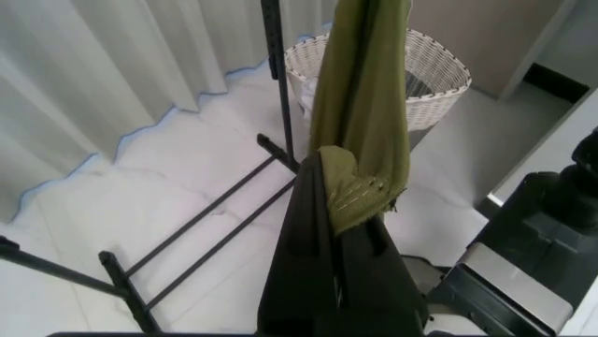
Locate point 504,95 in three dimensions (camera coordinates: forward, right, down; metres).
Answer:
(1.327, 0.915, -0.333)

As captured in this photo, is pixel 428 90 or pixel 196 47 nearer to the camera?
pixel 428 90

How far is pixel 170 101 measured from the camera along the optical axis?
1403mm

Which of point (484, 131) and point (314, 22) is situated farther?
point (314, 22)

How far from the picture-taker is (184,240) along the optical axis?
107.4cm

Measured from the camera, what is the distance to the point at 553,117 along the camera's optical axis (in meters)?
1.293

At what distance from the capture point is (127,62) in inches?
45.33

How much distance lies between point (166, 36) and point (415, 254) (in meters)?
1.200

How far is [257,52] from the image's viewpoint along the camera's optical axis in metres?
1.515

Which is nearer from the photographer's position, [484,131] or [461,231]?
[461,231]

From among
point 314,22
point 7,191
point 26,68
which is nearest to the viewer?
point 26,68

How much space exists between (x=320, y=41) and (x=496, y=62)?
852 millimetres

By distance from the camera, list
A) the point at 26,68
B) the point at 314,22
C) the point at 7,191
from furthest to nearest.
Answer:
1. the point at 314,22
2. the point at 7,191
3. the point at 26,68

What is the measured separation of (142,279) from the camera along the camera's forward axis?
3.293 ft

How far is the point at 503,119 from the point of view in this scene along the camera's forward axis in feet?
4.275

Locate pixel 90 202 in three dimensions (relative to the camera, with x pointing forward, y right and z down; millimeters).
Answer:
(1187, -823, 129)

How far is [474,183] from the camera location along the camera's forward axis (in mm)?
1140

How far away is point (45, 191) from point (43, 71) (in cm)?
52.2

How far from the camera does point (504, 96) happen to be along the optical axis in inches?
52.52

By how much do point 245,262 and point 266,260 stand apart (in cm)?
7.4

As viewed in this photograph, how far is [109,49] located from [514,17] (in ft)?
5.004

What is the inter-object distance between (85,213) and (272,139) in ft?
2.587

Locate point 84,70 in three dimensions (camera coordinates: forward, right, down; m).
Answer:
(1.082, -0.773, -0.361)
